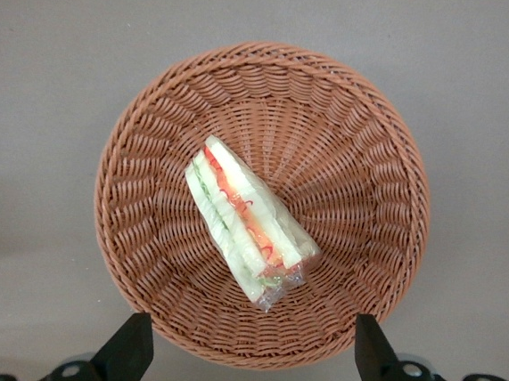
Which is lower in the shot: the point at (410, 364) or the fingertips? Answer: the point at (410, 364)
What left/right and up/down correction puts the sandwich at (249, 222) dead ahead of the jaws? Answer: 0.5 in left, 1.1 in up
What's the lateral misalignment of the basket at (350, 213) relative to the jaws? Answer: 3.2 in right
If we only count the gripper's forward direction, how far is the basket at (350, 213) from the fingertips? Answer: 7.1 in
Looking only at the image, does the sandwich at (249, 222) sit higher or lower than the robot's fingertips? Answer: higher
